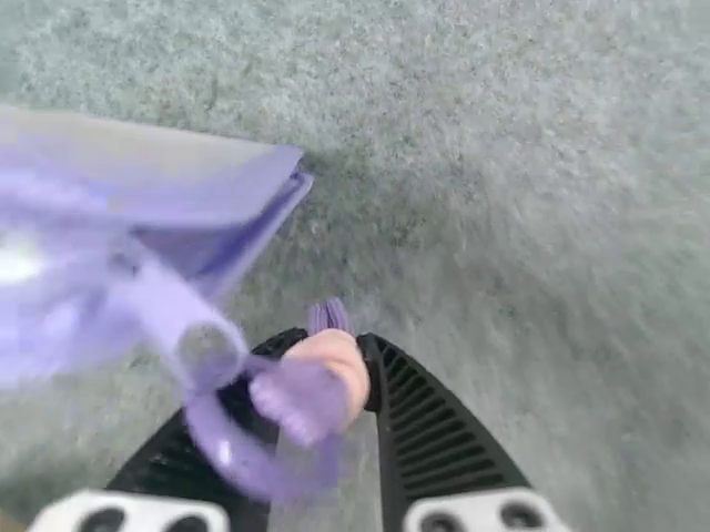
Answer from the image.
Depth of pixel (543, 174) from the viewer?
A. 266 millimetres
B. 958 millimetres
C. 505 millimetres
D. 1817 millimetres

A.

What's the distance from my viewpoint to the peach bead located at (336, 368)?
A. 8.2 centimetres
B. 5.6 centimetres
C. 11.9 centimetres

C.

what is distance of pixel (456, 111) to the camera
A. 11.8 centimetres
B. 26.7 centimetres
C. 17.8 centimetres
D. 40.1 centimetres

B.

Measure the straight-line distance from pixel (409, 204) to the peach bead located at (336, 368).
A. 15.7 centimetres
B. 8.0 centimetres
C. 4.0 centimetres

A.

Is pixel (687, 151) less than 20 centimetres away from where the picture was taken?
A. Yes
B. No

B.

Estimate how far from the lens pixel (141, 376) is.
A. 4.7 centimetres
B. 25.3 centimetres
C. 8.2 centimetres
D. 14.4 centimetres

B.

